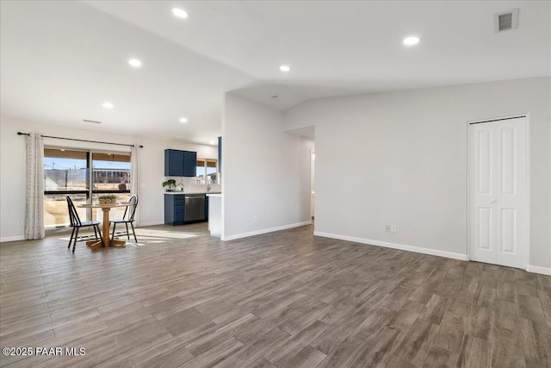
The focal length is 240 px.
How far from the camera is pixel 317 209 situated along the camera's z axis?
17.6ft

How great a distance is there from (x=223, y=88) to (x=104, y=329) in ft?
12.6

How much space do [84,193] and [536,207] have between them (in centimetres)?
894

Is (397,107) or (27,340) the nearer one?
(27,340)

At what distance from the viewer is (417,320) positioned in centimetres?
207

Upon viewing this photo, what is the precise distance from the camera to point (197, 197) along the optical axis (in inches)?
302

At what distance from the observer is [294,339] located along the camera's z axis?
71.2 inches

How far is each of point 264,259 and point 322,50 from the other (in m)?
2.96

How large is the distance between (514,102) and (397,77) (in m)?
1.55

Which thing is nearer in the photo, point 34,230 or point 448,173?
point 448,173

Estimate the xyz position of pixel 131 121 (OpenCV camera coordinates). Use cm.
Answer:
(-345, -148, 584)

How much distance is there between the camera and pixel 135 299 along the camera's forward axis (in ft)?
7.97

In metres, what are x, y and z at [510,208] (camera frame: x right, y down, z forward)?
(3.29, 0.35, 3.43)

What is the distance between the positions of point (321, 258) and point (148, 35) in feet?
12.0

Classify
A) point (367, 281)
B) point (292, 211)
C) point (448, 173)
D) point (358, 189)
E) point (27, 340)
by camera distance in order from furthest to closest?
1. point (292, 211)
2. point (358, 189)
3. point (448, 173)
4. point (367, 281)
5. point (27, 340)

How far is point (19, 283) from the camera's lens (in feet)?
9.35

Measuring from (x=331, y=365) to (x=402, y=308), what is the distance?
3.52 ft

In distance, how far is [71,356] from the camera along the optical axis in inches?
64.1

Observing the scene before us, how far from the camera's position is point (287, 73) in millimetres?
3889

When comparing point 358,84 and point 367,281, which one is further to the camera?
point 358,84

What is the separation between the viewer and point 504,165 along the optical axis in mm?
3453

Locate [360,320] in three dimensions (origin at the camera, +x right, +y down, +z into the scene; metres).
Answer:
(0.72, 1.15, 2.07)

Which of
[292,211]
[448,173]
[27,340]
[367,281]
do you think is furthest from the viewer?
[292,211]
